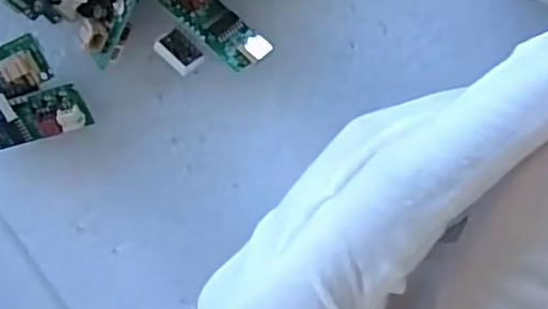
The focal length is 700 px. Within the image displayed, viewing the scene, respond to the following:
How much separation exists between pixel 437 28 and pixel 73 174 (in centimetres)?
11.3

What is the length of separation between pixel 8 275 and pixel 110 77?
0.070 m

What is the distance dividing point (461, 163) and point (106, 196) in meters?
0.117

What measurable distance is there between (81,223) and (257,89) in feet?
0.218

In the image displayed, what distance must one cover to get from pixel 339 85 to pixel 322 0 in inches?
0.95

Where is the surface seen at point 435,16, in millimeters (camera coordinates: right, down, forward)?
(44, -37, 188)

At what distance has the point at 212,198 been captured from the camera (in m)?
0.206

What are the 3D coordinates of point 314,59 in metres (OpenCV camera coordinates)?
(0.011, -0.027, 0.195)

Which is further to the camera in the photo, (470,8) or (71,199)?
(71,199)

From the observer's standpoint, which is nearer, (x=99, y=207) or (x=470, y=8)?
(x=470, y=8)

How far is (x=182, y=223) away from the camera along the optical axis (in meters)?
0.208

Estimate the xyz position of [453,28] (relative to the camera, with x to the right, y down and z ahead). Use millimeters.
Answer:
(49, -34, 188)

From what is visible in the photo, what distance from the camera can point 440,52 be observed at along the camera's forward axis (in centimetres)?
18.9

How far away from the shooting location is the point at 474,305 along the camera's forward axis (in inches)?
5.55

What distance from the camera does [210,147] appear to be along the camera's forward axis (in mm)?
205

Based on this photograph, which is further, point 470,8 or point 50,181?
point 50,181

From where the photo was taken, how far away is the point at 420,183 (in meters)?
0.129

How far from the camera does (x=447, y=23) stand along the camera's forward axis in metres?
0.188

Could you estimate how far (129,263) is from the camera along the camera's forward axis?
0.211 meters

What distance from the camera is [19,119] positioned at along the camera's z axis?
8.00 inches

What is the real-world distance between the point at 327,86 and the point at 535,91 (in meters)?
0.074
